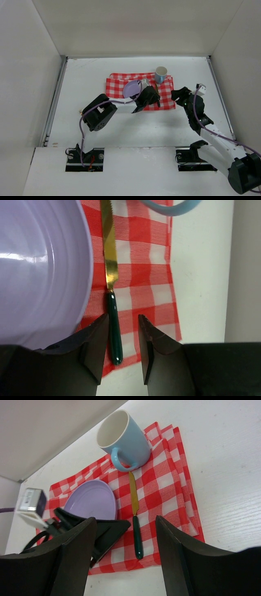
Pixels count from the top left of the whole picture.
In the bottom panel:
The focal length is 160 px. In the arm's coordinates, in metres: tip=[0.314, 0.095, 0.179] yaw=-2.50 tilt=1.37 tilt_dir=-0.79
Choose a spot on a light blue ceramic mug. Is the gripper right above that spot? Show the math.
Light blue ceramic mug: pixel (122, 437)
Spot straight below the gripper: (183, 544)
Offset right in the image ≈ -0.039 m
Offset up in the image ≈ 0.167 m
Image right, in the arm's axes = (cos(yaw), sin(yaw)) = (cos(-2.50), sin(-2.50)) = (-0.801, -0.598)
Image up, in the arm's axes = (-sin(yaw), cos(yaw)) = (0.598, -0.801)
Move = offset right × image right + offset up × image up = -0.039 × (-0.801, -0.598) + 0.167 × (0.598, -0.801) = (0.131, -0.110) m
Target = tip + move = (0.314, 0.095) + (0.131, -0.110) = (0.445, -0.015) m
Distance to move = √(0.131² + (-0.110)²) = 0.171 m
Lined up (within 0.02 m)? 0.171 ≥ 0.02, so no
